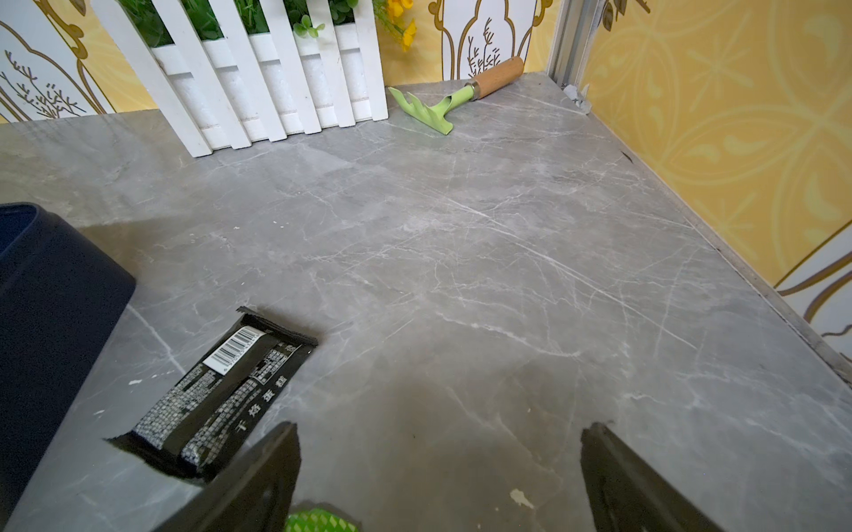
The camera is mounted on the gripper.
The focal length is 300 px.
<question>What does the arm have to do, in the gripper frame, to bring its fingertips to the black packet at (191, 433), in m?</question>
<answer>0.106 to the left / 0.031 down / 0.023 forward</answer>
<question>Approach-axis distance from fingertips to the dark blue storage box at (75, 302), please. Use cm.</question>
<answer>7.7</answer>
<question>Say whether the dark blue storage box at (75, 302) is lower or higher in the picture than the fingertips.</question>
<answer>Higher</answer>
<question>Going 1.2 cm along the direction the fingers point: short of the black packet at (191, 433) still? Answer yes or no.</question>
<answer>Yes</answer>
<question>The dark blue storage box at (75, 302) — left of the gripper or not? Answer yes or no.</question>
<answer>Yes</answer>
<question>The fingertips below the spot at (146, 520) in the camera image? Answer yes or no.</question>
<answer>No</answer>
